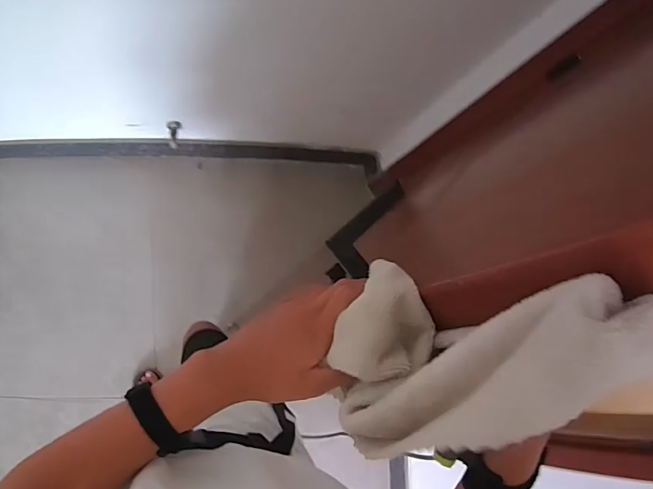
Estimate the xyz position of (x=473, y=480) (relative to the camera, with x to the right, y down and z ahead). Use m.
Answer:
(0.124, 0.190, 0.335)

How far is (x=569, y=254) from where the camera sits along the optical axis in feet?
0.791

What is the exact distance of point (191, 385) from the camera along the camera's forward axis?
357mm

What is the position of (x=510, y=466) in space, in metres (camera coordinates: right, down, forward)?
(0.144, 0.166, 0.308)

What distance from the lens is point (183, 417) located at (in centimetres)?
35.1

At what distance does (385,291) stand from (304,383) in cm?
10.3

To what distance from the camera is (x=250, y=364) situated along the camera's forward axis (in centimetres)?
37.0

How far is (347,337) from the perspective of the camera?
353 mm

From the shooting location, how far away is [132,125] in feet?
4.160

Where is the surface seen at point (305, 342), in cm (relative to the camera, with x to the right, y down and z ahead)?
(-1.7, 8.0, 37.7)

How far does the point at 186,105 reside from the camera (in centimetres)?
128.8

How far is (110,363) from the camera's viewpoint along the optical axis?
4.031 ft

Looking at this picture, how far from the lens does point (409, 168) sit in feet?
4.855
